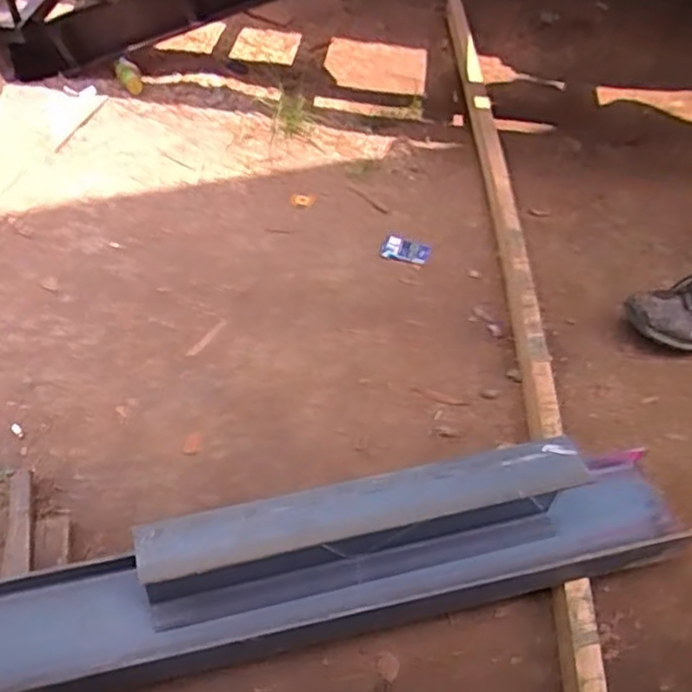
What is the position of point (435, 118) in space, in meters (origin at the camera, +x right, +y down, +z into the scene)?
(0.249, -0.638, 2.033)

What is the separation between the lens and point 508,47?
264.2 cm

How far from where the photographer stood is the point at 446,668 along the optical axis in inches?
37.87

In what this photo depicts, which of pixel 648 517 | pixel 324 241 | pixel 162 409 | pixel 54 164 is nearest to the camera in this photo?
pixel 648 517

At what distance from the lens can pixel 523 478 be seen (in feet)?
2.965

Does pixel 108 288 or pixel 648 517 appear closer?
pixel 648 517

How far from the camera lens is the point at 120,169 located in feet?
5.644

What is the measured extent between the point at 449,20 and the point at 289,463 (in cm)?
173.9

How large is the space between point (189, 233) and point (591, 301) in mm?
909

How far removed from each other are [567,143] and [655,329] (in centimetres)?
88.2

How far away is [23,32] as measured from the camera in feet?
6.086

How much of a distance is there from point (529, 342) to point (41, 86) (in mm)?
1452

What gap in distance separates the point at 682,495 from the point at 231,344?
0.848 m

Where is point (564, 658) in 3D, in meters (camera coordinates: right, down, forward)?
(0.302, 0.434, 0.965)

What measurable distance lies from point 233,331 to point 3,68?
1110 millimetres

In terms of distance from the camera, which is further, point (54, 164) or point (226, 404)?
point (54, 164)

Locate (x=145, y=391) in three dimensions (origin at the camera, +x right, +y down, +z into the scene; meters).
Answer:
(-0.366, 0.084, 1.241)

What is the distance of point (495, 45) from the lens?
2.675 metres

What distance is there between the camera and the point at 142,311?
138.4 cm

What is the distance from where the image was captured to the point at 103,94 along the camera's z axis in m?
1.910

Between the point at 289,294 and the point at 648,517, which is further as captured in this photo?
the point at 289,294

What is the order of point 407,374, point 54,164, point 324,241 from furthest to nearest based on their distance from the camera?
point 54,164
point 324,241
point 407,374

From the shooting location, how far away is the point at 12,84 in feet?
6.032
